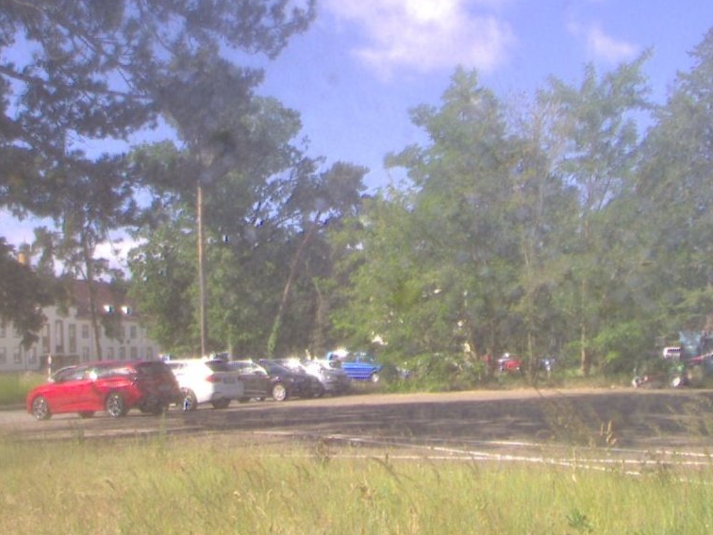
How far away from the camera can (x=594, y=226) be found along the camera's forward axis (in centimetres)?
2756

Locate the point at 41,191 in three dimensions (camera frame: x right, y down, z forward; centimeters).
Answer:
(-666, -153, 1965)

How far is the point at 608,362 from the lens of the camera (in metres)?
29.4

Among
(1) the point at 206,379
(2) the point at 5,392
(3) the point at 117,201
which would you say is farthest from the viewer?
(2) the point at 5,392

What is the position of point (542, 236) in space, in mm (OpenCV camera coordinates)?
(6334, -962, 32143)

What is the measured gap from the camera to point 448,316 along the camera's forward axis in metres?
32.3

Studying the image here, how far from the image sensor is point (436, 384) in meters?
30.0

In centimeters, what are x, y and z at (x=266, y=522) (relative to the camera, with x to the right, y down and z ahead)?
(-58, 158, 585)

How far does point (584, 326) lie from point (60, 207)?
1702 centimetres

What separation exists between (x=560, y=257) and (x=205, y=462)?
25534 millimetres

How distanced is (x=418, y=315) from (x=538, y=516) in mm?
23793

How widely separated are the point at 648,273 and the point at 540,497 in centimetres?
2579

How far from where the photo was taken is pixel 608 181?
101ft

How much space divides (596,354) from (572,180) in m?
5.50

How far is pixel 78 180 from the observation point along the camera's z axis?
20148 mm

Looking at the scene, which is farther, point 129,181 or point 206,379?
point 206,379

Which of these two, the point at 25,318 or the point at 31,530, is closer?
the point at 31,530

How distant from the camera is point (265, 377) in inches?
1208

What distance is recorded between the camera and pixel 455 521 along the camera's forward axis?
532 cm

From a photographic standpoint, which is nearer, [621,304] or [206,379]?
[206,379]

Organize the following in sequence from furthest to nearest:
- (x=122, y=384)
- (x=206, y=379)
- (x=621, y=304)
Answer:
1. (x=621, y=304)
2. (x=206, y=379)
3. (x=122, y=384)

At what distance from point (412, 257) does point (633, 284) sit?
7384mm

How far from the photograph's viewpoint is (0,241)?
42848mm
